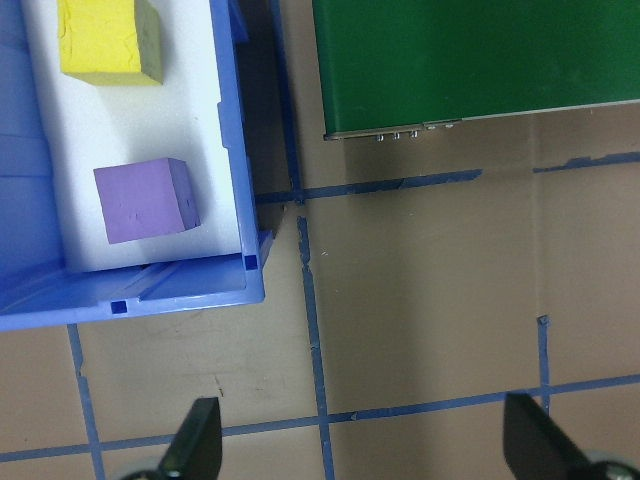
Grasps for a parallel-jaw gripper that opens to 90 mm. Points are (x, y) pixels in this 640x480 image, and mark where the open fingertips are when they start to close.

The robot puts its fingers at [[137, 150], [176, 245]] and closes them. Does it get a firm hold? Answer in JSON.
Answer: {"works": true}

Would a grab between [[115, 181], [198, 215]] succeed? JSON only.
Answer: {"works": false, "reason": "finger_hits_object"}

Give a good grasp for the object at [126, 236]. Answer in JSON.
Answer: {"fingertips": [[143, 145], [165, 251]]}

